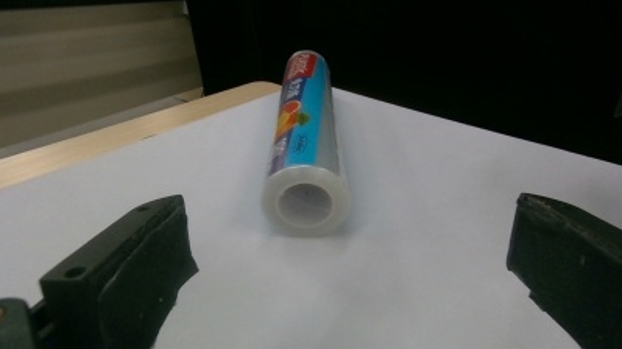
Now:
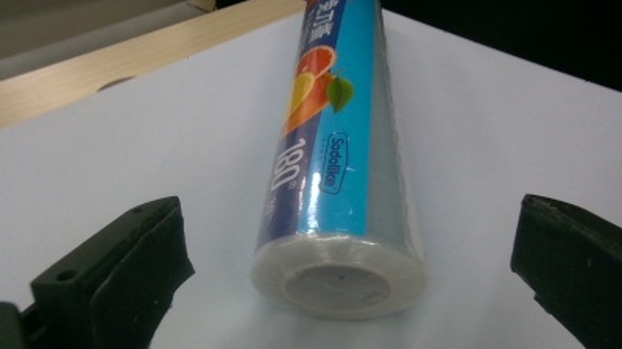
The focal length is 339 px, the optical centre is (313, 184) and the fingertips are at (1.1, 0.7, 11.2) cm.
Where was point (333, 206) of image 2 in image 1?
[300, 157]
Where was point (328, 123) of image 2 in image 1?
[297, 130]
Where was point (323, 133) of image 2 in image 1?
[294, 134]
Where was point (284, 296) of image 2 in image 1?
[278, 215]
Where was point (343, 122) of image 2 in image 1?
[305, 129]
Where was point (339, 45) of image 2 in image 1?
[303, 99]
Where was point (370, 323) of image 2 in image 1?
[328, 238]
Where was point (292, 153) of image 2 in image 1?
[279, 144]
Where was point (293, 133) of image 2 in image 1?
[279, 138]
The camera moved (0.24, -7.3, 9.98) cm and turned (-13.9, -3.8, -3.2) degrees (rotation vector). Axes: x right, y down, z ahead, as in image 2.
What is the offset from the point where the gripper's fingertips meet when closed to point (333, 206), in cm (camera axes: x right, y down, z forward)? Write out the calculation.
In image 1: (300, 157)
Lens distortion: small
Without the rotation = (300, 157) rotated by (13.9, 3.8, 3.2) degrees = (326, 71)
Disparity in y = 71 - 206 = -135 px
Pixels from centre = 71 - 184 = -113 px
Depth = (focal length · move down - pixels from centre · move ahead) / disparity = (339 · (-7.3) - (-113) · 9.98) / (-135) = (-2474.7 - (-1127.74)) / (-135) = -1346.96 / (-135) = 10.0 cm
Right of the camera = (x - centre x) · depth / focal length = (333 - 313) · 10.0 / 339 = 0.6 cm
Down from the camera = (y - centre y) · depth / focal length = (206 - 184) · 10.0 / 339 = 0.6 cm
From the fingertips = (right, down, depth) - fingertips = (0.6, 0.6, 10.0) - (1.1, 0.7, 11.2) = (-0.5, -0.1, -1.2) cm
Between the fingers? yes
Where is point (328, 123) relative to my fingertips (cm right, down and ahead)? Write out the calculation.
In image 1: (297, 130)
Lens distortion: small
Without the rotation = (297, 130) rotated by (13.9, 3.8, 3.2) degrees = (325, 40)
Disparity in y = 40 - 123 = -83 px
Pixels from centre = 40 - 184 = -144 px
Depth = (focal length · move down - pixels from centre · move ahead) / disparity = (339 · (-7.3) - (-144) · 9.98) / (-83) = (-2474.7 - (-1437.12)) / (-83) = -1037.58 / (-83) = 12.5 cm
Right of the camera = (x - centre x) · depth / focal length = (328 - 313) · 12.5 / 339 = 0.6 cm
Down from the camera = (y - centre y) · depth / focal length = (123 - 184) · 12.5 / 339 = -2.2 cm
From the fingertips = (right, down, depth) - fingertips = (0.6, -2.2, 12.5) - (1.1, 0.7, 11.2) = (-0.5, -2.9, 1.3) cm
Between the fingers? no
